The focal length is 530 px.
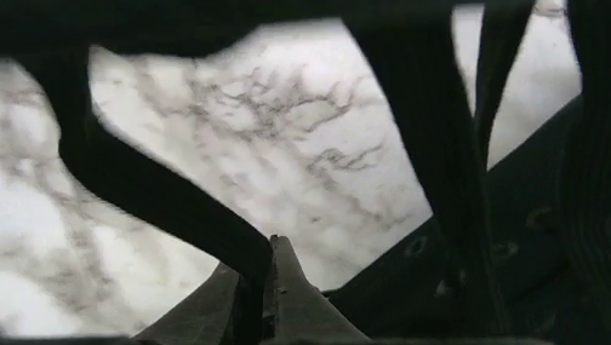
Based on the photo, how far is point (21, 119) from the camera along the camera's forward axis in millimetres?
330

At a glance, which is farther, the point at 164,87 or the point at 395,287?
the point at 164,87

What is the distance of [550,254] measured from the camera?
0.15 metres

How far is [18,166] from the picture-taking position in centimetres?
32.4

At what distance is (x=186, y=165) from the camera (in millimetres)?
268

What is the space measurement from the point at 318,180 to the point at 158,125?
100 millimetres

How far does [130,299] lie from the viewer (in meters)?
0.27

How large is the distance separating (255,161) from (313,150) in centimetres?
3.1

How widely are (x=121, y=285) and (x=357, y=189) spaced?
5.48 inches

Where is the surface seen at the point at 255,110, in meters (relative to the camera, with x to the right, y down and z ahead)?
(-0.025, -0.030, 0.256)

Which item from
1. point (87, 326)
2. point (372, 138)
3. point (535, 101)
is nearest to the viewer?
point (535, 101)

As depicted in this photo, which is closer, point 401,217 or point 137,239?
point 401,217

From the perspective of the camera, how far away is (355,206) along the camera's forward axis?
8.96 inches

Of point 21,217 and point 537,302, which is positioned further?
point 21,217

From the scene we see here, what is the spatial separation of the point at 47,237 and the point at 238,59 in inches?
6.20

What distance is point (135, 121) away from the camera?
0.943 ft

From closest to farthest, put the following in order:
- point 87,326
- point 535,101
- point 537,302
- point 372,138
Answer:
point 537,302 → point 535,101 → point 372,138 → point 87,326

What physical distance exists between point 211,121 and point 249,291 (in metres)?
0.18

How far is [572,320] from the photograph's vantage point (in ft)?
0.48

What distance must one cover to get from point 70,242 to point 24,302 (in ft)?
0.17

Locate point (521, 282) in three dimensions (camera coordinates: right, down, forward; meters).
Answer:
(0.062, 0.032, 0.152)

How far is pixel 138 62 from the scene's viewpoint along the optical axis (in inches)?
11.56

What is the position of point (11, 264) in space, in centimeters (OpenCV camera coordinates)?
(-18.1, 5.7, 31.5)
